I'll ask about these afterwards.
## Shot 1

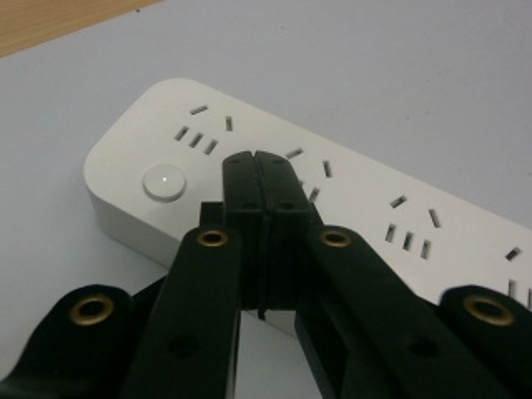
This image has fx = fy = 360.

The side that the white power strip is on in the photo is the right.
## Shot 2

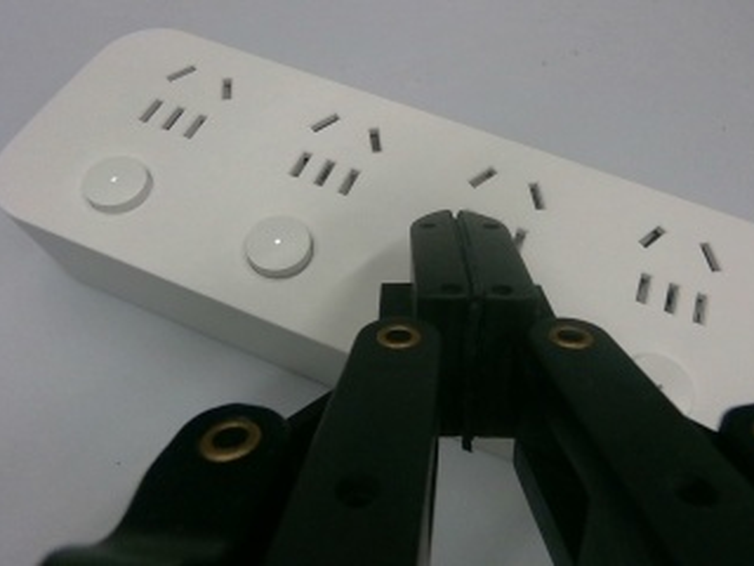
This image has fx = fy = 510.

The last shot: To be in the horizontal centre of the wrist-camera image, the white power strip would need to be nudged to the right.
